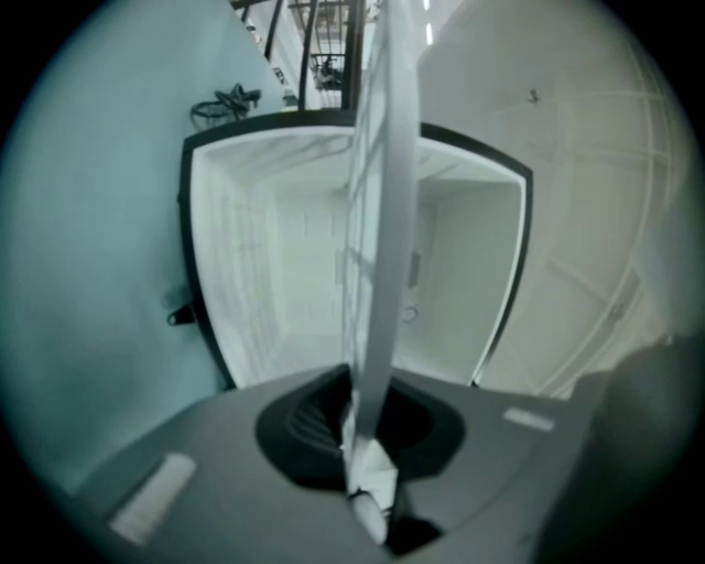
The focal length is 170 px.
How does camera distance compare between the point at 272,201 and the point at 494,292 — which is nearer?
the point at 494,292

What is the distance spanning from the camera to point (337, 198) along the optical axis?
0.315 metres

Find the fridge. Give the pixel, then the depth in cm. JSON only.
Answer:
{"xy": [288, 255], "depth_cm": 34.5}

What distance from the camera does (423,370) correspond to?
0.962 ft

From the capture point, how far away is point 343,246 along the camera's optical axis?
0.350 meters

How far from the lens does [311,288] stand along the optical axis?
372 mm

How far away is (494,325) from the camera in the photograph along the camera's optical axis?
0.673 feet

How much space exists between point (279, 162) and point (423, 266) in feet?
1.134

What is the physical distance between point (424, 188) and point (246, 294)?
1.174ft

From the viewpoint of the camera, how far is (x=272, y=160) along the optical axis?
0.523 feet

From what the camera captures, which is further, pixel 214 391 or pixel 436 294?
pixel 436 294

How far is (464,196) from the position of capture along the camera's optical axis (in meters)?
0.239

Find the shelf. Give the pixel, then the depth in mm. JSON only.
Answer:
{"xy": [386, 221], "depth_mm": 47}

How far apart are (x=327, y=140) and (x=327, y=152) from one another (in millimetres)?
26

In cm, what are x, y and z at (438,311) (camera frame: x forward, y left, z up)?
(34.0, -18.6, -6.3)

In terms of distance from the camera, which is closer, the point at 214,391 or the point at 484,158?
the point at 484,158

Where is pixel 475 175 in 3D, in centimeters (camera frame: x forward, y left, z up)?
(16.6, -15.8, 14.0)

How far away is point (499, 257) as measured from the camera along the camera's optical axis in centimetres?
19.4

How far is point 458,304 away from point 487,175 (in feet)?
0.718
